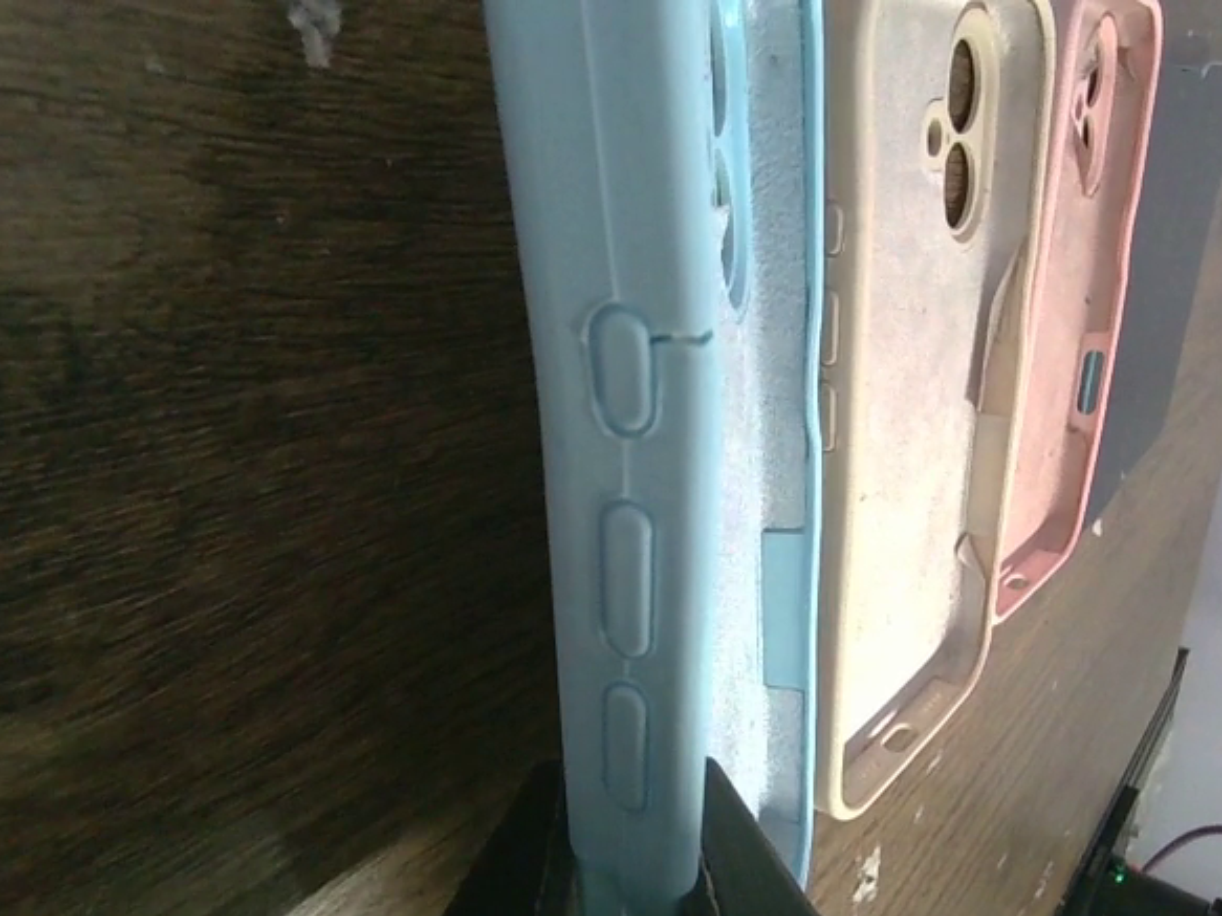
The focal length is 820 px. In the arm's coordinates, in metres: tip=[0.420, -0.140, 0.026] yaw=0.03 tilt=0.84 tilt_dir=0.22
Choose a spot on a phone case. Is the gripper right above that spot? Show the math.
Phone case: pixel (1107, 36)
Where the gripper would land: (529, 754)
Error right in the image ≈ 0.192 m
Error up in the image ≈ 0.114 m
Image right, in the arm's axes = (cos(yaw), sin(yaw)) = (cos(0.03), sin(0.03)) = (1.000, 0.030)
Image up, in the arm's axes = (-sin(yaw), cos(yaw)) = (-0.030, 1.000)
Move = error right · image right + error up · image up = 0.192 · (1.000, 0.030) + 0.114 · (-0.030, 1.000) = (0.189, 0.120) m
Goal = tip + move = (0.420, -0.140) + (0.189, 0.120) = (0.609, -0.020) m
Length of the move = √(0.189² + 0.120²) = 0.224 m
Lined up (within 0.02 m)? 0.224 ≥ 0.02, so no
